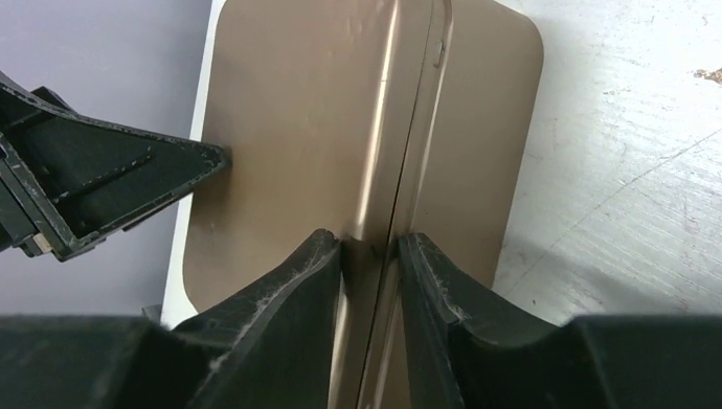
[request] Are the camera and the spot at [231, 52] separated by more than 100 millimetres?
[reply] Yes
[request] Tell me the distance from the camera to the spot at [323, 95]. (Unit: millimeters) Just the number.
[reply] 157
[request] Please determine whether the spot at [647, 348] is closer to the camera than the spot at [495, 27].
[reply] Yes
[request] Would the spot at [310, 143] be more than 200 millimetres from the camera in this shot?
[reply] No
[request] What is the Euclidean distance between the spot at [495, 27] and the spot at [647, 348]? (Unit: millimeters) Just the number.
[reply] 136
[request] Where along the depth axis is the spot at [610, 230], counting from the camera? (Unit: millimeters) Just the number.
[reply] 148
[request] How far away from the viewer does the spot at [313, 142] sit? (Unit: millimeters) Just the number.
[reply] 163
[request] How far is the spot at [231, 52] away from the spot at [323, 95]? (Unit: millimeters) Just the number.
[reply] 103
